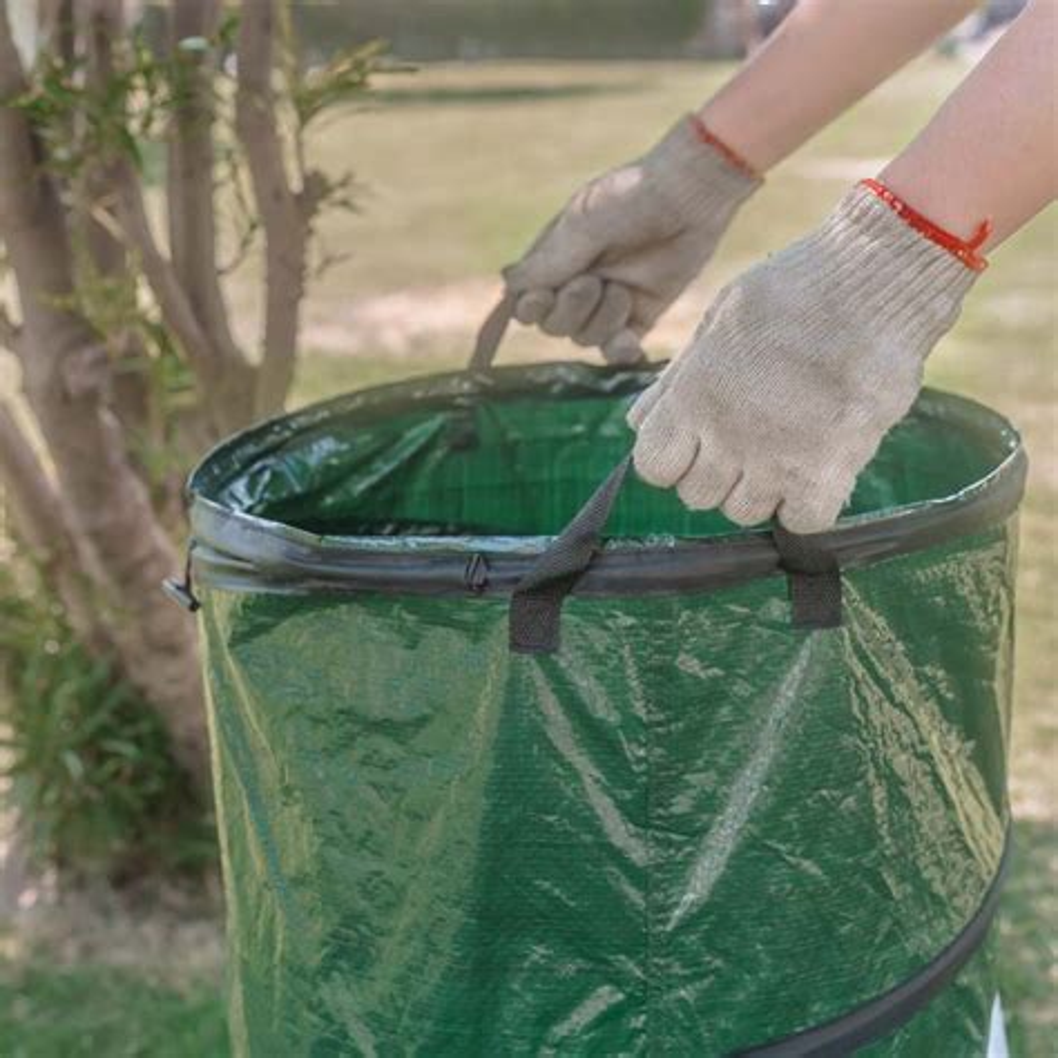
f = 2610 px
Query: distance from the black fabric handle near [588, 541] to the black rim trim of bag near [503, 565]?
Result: My estimate is 0.05 meters.
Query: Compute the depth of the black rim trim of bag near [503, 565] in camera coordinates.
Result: Close to 1.28 meters.
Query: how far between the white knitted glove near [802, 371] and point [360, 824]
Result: 0.33 meters
